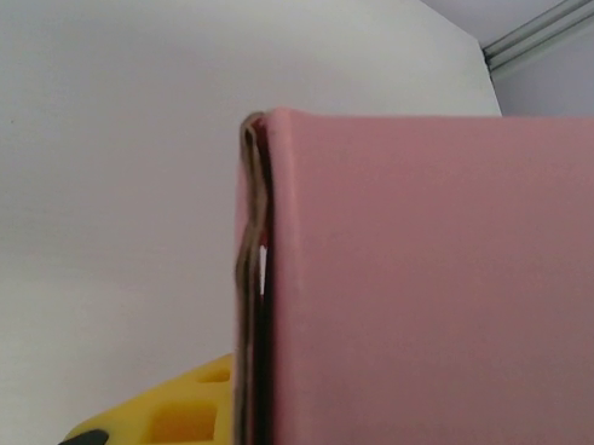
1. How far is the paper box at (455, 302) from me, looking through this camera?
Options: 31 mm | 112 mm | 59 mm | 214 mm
59 mm
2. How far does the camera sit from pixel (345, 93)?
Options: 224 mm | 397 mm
397 mm
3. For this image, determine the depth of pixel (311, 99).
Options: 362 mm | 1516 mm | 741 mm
362 mm
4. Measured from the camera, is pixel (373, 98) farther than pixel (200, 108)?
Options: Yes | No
Yes
